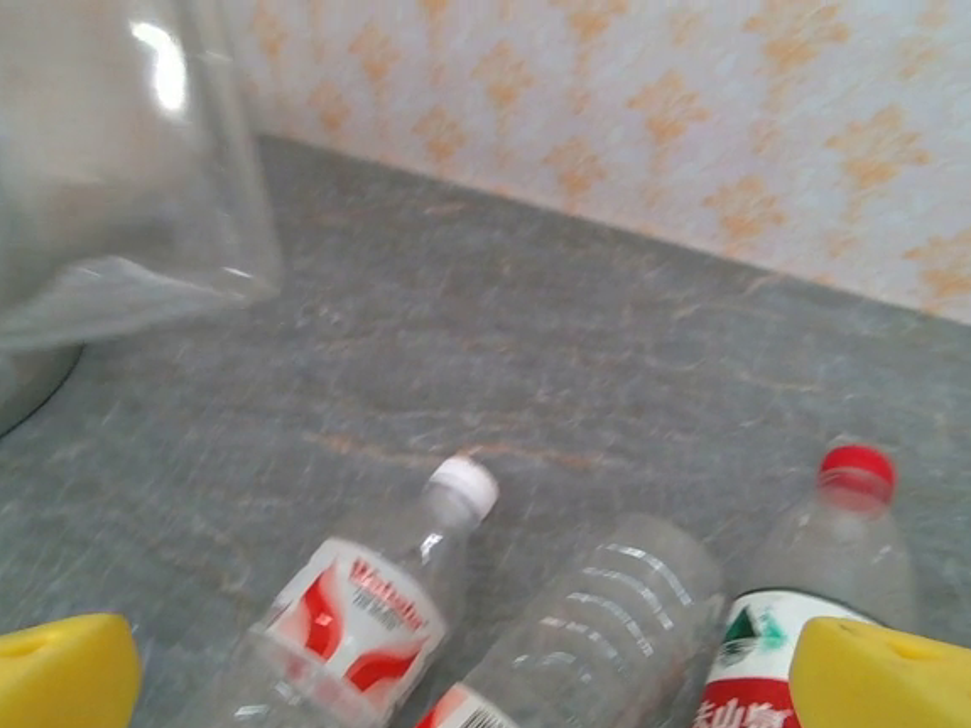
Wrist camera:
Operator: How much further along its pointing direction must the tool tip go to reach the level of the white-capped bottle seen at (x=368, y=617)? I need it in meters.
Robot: 0.117 meters.
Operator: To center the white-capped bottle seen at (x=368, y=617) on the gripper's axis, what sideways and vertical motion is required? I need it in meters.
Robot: Left 0.035 meters; down 0.108 meters.
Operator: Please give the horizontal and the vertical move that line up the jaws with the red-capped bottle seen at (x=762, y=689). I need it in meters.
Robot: Right 0.104 meters; down 0.118 meters.
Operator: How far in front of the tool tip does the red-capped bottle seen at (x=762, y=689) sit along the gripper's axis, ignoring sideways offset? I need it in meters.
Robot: 0.092 meters.
